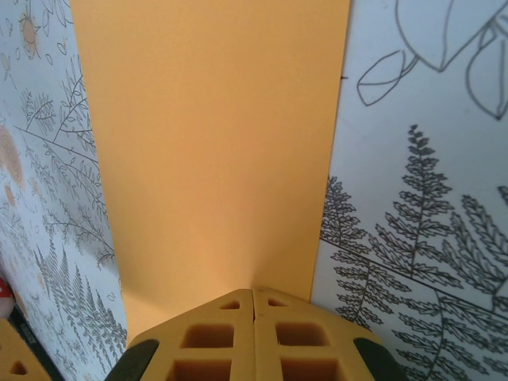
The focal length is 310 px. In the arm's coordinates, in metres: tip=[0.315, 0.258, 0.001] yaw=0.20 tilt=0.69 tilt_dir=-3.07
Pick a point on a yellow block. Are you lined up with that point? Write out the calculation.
Yellow block: pixel (214, 93)
Where the gripper would land, going straight down: (256, 303)
Gap right in the image ≈ -0.013 m
Gap up in the image ≈ 0.060 m
Image right, in the arm's axes = (cos(yaw), sin(yaw)) = (cos(0.20), sin(0.20)) = (0.980, 0.199)
Image up, in the arm's axes = (-sin(yaw), cos(yaw)) = (-0.199, 0.980)
Move = gap right * image right + gap up * image up = -0.013 * (0.980, 0.199) + 0.060 * (-0.199, 0.980) = (-0.025, 0.056) m
Goal = tip + move = (0.315, 0.258) + (-0.025, 0.056) = (0.290, 0.314) m
Distance to move = sqrt((-0.025)^2 + 0.056^2) = 0.061 m
Lined up (within 0.02 m)? 0.061 >= 0.02, so no
